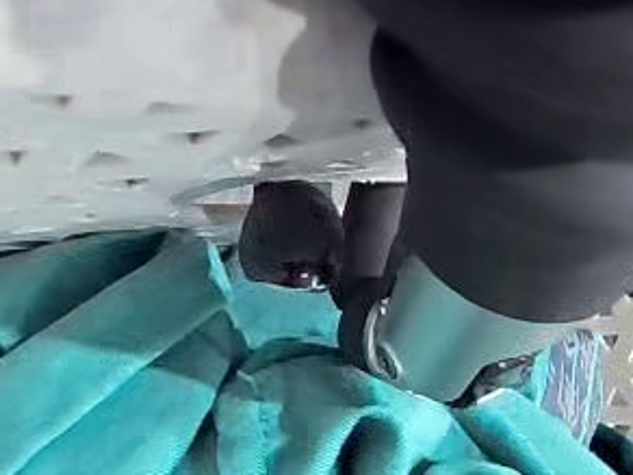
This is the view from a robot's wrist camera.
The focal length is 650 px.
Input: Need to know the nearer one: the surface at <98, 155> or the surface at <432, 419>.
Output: the surface at <98, 155>
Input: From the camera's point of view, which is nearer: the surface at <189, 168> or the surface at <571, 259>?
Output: the surface at <571, 259>
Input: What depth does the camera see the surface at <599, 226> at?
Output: 2.6 inches
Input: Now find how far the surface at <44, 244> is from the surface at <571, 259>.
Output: 3.9 inches
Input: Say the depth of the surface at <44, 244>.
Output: 5.0 inches
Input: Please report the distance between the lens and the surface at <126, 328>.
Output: 4.5 inches
